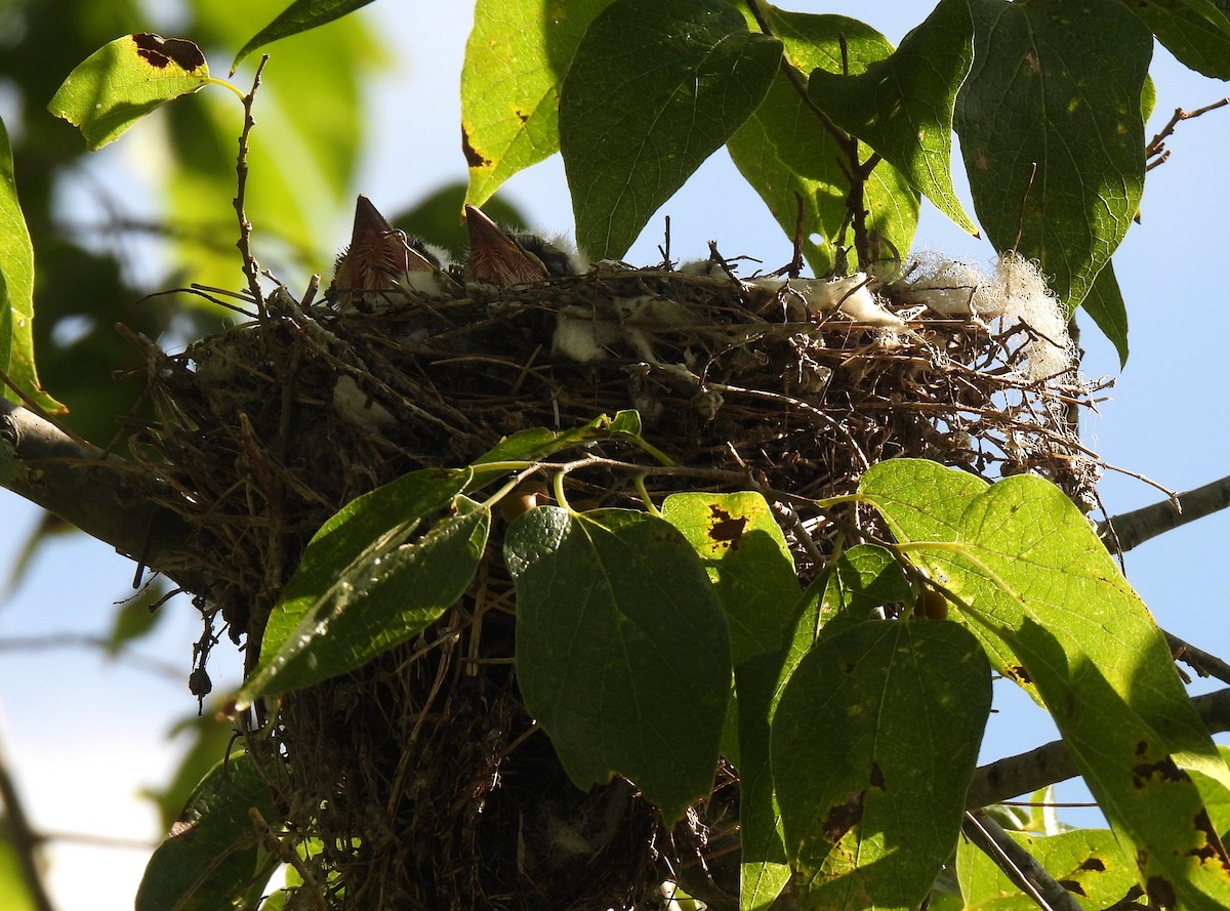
Prompt: The dry stick located at (241, 192) — how long is it?
Response: 2.0 inches

Prompt: Please work out how wide the leaf with holes located at (128, 84) is.
Response: 0.6 inches

Prompt: Distance of the dry stick located at (241, 192) relative to the leaf with holes located at (128, 84)?
Response: 1.2 inches

